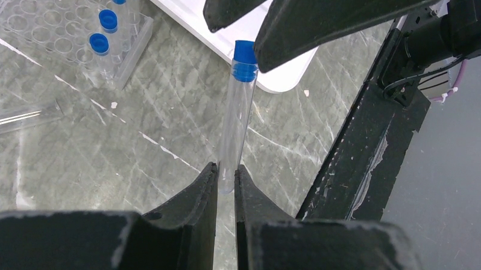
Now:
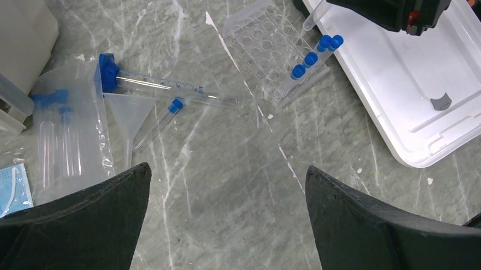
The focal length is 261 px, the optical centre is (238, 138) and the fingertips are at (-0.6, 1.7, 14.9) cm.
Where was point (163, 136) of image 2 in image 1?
out of view
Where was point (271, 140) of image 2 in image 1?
[129, 131]
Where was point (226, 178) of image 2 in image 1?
[98, 201]
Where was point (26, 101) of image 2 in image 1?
out of view
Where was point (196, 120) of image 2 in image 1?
[15, 156]
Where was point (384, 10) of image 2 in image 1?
out of view
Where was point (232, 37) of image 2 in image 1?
out of view
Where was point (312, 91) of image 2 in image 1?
[150, 52]
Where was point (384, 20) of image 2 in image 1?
out of view
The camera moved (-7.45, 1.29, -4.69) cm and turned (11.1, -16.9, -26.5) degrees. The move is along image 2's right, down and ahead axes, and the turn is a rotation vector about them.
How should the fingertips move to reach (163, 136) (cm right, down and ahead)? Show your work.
Same point in image 1: out of view, so can't triangulate
Depth by eye ≈ 32.9 cm
Right of the camera = (x - centre x) × depth / focal length = (163 - 238) × 32.9 / 261 = -9.5 cm
Down from the camera = (y - centre y) × depth / focal length = (136 - 138) × 32.9 / 261 = -0.3 cm
From the fingertips = (right, down, depth) - fingertips = (-9.5, -0.3, 32.9) - (-0.6, 1.7, 14.9) = (-8.9, -2.0, 18.0) cm
Between the fingers? no
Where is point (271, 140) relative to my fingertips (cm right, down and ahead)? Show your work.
Same point in image 1: (129, 131)
Lens distortion: small
With the camera's turn undone = (129, 131) rotated by (-11.1, 16.9, 26.5) degrees = (212, 151)
Shift in x = 212 - 271 = -59 px
Pixels from centre = 212 - 238 = -26 px
Depth = (focal length × move right - pixels from centre × move ahead) / shift = (261 × (-7.45) - (-26) × (-4.69)) / (-59) = (-1944.45 - 121.94) / (-59) = -2066.39 / (-59) = 35.0 cm
Right of the camera = (x - centre x) × depth / focal length = (271 - 238) × 35.0 / 261 = 4.4 cm
Down from the camera = (y - centre y) × depth / focal length = (140 - 138) × 35.0 / 261 = 0.3 cm
From the fingertips = (right, down, depth) - fingertips = (4.4, 0.3, 35.0) - (-0.6, 1.7, 14.9) = (5.0, -1.4, 20.1) cm
Between the fingers? no
